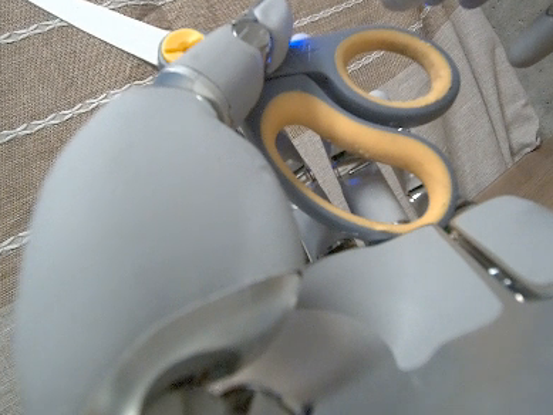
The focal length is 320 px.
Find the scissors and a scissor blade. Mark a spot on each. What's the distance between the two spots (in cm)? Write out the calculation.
Scissors: at (313, 97), depth ≈ 11.1 cm
Scissor blade: at (137, 37), depth ≈ 12.8 cm
Difference across the image ≈ 7.5 cm
Depth difference = 12.8 − 11.1 = 1.7 cm
Distance = √(difference across the image² + depth difference²) = √(7.5² + 1.7²) = 7.7 cm
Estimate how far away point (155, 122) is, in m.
0.062
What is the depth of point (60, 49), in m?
0.398
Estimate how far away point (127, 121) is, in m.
0.061
